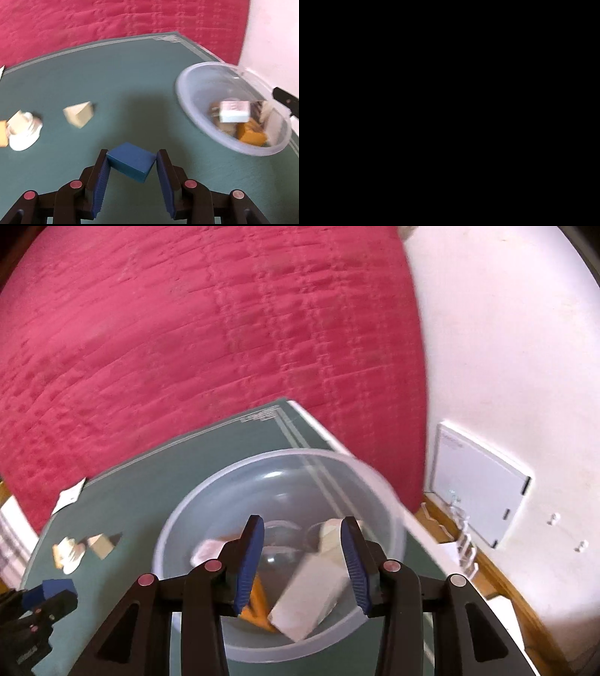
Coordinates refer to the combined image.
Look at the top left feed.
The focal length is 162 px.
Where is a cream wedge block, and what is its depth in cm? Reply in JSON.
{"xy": [79, 114], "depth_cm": 21.8}
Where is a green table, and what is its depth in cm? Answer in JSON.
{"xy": [133, 73], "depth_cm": 33.6}
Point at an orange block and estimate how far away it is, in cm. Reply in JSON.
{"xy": [0, 133], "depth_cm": 20.2}
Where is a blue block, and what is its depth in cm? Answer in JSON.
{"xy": [131, 161], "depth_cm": 10.6}
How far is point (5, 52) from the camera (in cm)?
38.1
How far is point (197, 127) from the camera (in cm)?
23.0
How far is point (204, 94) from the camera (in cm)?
27.9
